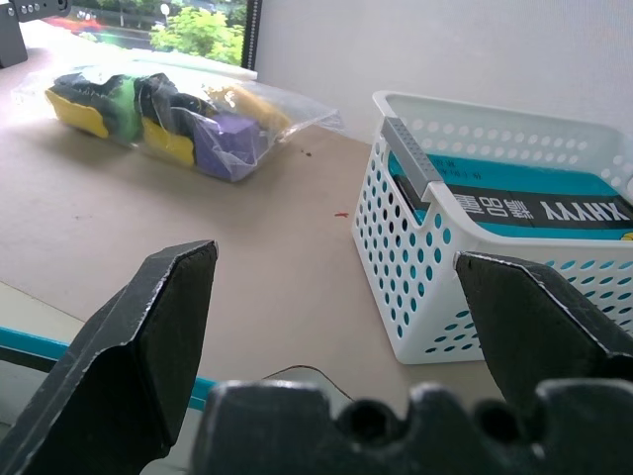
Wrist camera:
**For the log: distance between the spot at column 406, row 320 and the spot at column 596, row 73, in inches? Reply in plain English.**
The estimated distance from the spot at column 596, row 73 to the spot at column 406, row 320 is 15.7 inches.

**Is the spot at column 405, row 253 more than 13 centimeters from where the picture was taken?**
Yep

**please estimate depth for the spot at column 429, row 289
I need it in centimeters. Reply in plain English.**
In this image, the depth of the spot at column 429, row 289 is roughly 22.5 centimeters.

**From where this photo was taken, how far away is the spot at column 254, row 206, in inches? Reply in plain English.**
Seen from the camera, the spot at column 254, row 206 lies at a depth of 14.9 inches.

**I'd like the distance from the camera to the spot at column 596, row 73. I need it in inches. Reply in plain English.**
Along the camera's viewing axis, the spot at column 596, row 73 is 17.2 inches out.

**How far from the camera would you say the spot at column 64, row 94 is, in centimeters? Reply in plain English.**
Measured from the camera, the spot at column 64, row 94 is 40.8 centimeters away.

